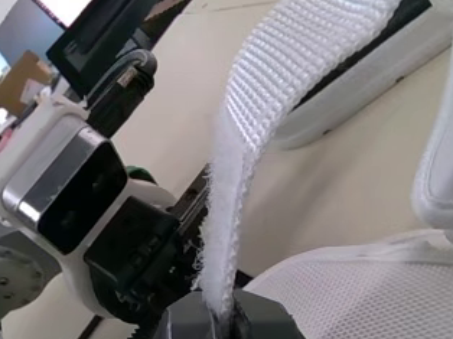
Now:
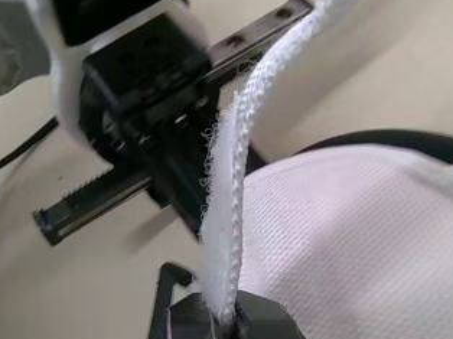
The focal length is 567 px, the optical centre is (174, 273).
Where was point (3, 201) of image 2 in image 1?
out of view
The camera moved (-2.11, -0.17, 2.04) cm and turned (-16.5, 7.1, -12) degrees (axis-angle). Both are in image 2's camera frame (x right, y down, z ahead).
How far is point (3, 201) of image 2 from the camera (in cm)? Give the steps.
In image 1: out of view, so can't triangulate
Depth by eye ≈ 35.4 cm
